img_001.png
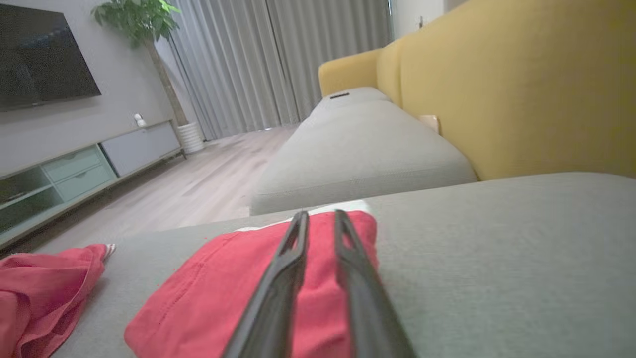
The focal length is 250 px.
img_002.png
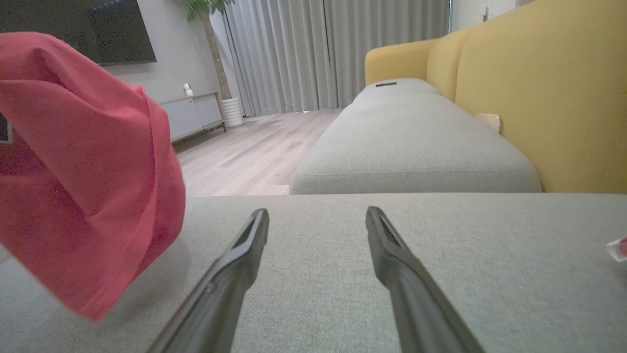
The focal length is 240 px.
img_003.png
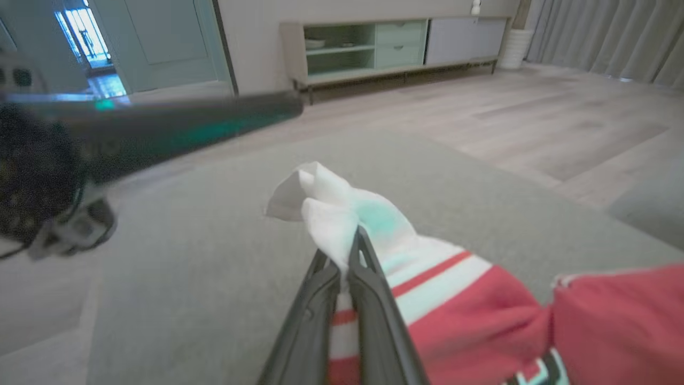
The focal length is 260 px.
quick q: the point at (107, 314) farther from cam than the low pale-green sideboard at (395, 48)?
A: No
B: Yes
A: No

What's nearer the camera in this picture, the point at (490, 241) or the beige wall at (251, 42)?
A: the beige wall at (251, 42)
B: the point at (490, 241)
B: the point at (490, 241)

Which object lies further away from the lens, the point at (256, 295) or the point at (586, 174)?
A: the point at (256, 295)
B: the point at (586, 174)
B: the point at (586, 174)

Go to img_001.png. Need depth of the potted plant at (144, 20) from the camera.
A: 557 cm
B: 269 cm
B: 269 cm

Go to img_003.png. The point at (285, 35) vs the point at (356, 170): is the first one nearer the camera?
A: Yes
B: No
B: No

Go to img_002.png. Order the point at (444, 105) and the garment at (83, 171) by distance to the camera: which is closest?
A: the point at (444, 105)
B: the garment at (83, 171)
B: the garment at (83, 171)

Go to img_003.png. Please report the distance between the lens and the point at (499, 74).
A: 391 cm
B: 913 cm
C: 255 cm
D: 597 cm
C: 255 cm

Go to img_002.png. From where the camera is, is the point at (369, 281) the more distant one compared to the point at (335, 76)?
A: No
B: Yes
A: No

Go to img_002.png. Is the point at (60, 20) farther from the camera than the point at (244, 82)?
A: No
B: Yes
A: No

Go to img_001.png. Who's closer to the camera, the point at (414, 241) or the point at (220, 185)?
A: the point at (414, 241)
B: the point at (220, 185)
A: the point at (414, 241)

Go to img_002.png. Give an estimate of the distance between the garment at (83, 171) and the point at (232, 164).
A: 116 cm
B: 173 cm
B: 173 cm

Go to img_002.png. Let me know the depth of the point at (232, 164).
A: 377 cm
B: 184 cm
B: 184 cm

